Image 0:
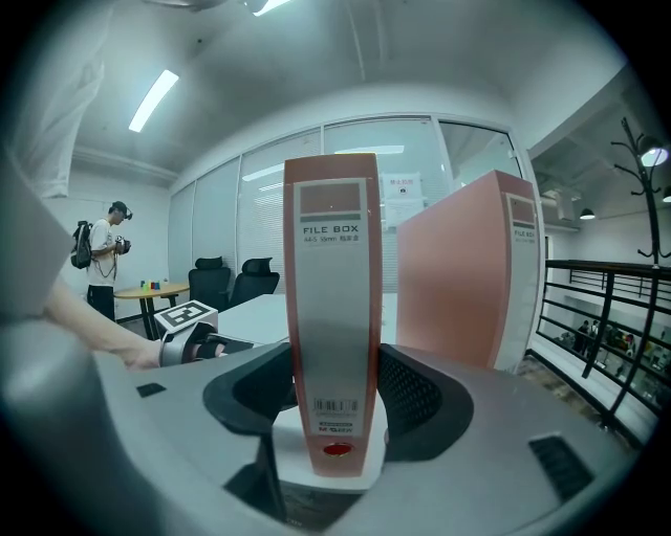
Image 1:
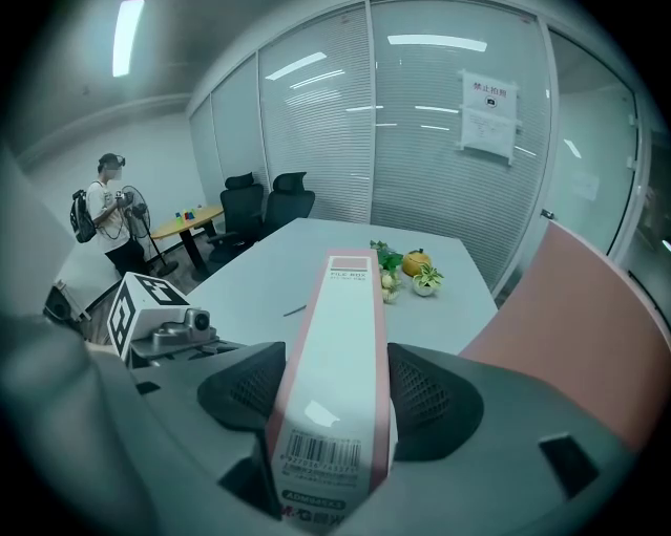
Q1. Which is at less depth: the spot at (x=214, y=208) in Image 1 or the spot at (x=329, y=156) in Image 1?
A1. the spot at (x=329, y=156) in Image 1

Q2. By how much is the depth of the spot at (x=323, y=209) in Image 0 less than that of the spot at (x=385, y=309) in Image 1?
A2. 0.323 metres

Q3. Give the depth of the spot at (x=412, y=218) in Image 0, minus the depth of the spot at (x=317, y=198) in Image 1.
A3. -1.083 metres

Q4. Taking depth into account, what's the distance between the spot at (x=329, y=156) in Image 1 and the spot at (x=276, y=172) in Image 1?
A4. roughly 0.636 metres

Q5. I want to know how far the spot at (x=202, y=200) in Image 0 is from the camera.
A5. roughly 1.874 metres

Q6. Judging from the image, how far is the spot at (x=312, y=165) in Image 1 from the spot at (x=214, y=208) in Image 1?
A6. roughly 1.416 metres

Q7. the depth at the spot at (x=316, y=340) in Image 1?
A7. roughly 0.093 metres

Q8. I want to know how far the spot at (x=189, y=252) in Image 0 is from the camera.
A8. roughly 2.003 metres

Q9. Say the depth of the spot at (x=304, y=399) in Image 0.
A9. roughly 0.090 metres

